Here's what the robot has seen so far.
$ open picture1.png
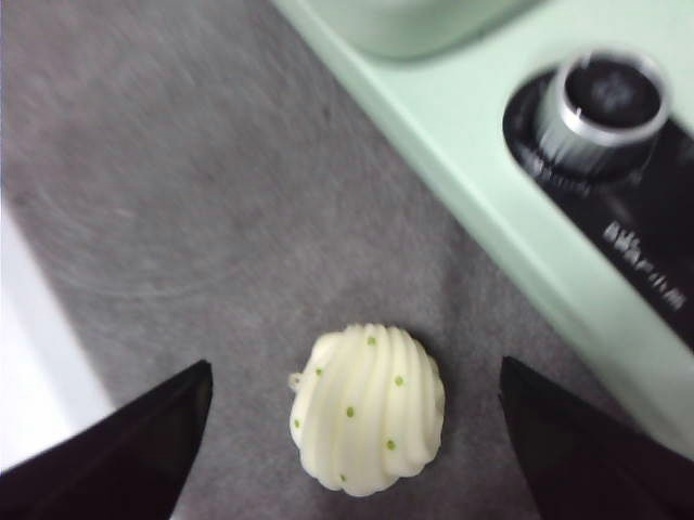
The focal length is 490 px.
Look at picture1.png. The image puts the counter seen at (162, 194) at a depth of 22.1 cm.
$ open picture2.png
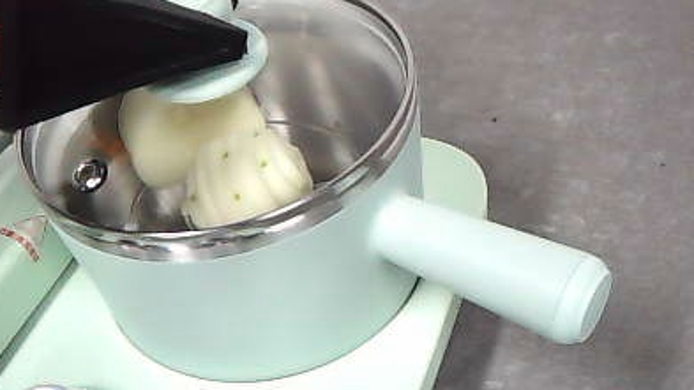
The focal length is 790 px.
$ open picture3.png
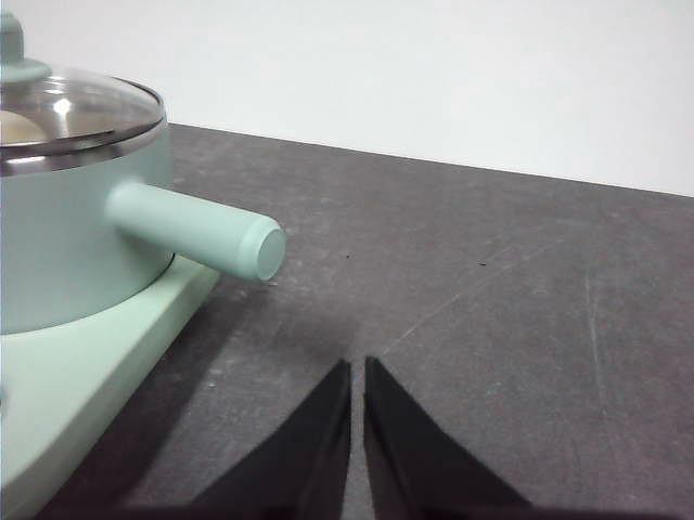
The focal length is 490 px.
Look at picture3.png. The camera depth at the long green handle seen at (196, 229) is 22.3 cm.
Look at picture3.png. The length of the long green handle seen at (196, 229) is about 8.9 cm.
